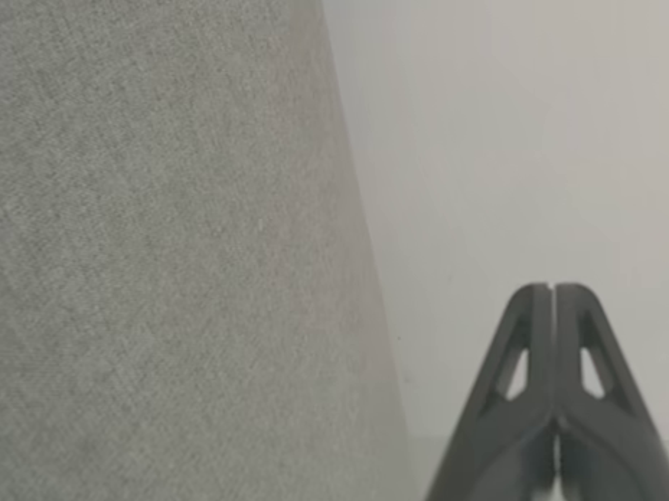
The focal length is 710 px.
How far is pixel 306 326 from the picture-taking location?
359 millimetres

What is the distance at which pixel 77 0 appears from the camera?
8.47 inches

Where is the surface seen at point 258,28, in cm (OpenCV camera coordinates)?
(-3.0, -9.3, 31.1)

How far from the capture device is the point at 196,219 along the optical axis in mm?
271

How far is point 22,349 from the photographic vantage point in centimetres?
20.4

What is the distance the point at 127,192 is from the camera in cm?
23.7

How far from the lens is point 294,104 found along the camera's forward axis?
13.80 inches

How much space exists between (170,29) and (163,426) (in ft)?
0.421

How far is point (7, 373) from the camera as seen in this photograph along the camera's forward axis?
201 millimetres

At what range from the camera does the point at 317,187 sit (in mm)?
375

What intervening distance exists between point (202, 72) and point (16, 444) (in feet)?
0.428

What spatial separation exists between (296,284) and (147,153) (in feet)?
0.395

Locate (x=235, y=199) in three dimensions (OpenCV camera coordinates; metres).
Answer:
(-0.035, -0.020, 0.295)

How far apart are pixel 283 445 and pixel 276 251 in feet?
0.281

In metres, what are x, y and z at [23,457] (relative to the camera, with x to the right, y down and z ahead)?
(-0.072, 0.050, 0.207)

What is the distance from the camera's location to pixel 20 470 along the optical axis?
20.6 centimetres

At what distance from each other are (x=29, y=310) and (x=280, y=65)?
0.552 ft
